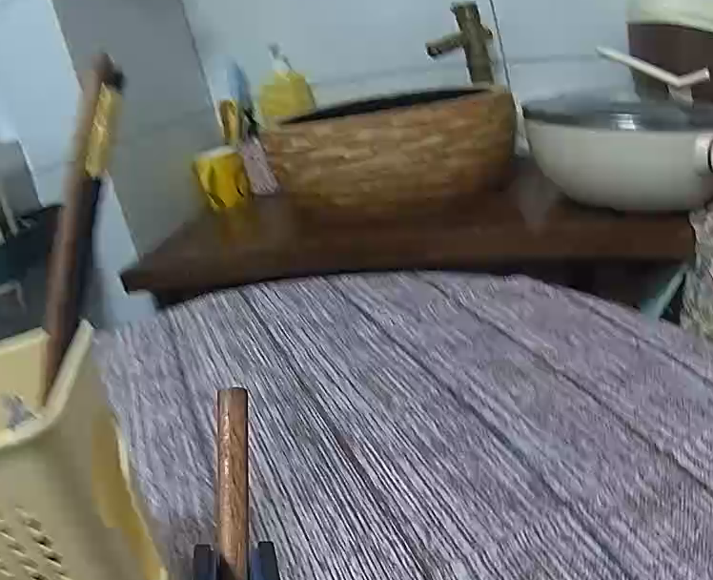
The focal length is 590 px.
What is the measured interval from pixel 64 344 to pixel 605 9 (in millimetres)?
1094

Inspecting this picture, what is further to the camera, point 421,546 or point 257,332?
point 257,332

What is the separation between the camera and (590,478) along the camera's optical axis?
28.8cm

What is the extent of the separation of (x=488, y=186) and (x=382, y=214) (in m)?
0.159

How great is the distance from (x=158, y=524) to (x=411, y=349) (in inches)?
9.01

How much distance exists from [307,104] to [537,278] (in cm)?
59.7

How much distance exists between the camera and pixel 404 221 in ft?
2.482

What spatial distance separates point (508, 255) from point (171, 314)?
15.41 inches

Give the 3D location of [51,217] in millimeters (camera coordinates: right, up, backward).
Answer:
(-441, 123, -786)

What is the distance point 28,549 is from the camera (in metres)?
0.133

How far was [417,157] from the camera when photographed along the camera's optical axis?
0.716 m

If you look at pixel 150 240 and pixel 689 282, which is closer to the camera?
pixel 689 282

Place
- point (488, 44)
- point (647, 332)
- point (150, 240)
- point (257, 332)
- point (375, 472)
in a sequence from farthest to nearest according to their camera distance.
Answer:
1. point (488, 44)
2. point (150, 240)
3. point (257, 332)
4. point (647, 332)
5. point (375, 472)

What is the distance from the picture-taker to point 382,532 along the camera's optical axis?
0.907ft

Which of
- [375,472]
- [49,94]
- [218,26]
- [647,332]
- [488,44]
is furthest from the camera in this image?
[218,26]

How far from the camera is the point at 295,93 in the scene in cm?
107.2

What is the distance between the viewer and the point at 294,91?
1069 mm

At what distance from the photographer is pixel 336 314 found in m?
0.528

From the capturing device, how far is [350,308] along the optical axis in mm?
536

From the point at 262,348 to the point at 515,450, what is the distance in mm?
244

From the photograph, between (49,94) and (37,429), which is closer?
(37,429)

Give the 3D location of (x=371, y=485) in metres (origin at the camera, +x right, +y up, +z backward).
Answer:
(0.010, -0.106, -0.311)

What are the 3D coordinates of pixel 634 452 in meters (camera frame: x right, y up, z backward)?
(0.164, -0.083, -0.303)
